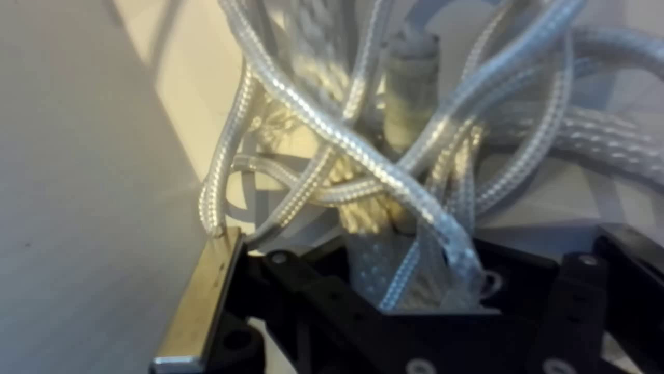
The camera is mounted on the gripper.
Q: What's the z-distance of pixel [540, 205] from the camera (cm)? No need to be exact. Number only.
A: 14
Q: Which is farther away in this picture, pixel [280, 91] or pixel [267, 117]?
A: pixel [267, 117]
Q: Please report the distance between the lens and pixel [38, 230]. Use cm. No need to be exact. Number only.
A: 11
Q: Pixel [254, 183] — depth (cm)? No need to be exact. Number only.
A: 17
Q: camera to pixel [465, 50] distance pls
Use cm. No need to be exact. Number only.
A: 13
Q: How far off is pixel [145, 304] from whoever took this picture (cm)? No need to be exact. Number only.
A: 14
